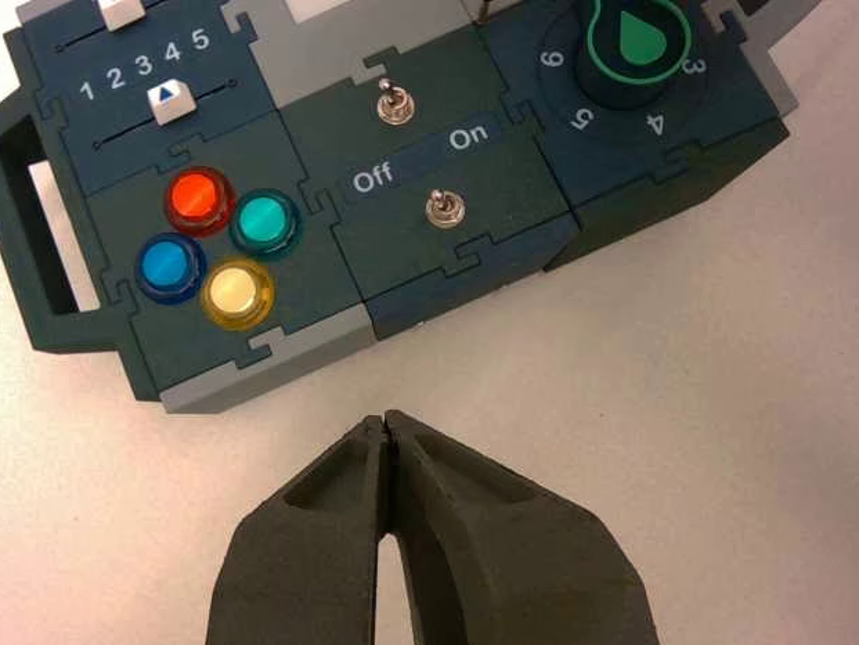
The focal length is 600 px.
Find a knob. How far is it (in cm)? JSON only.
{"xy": [636, 31], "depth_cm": 24.3}
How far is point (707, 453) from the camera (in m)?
0.322
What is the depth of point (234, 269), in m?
0.259
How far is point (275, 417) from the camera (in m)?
0.343
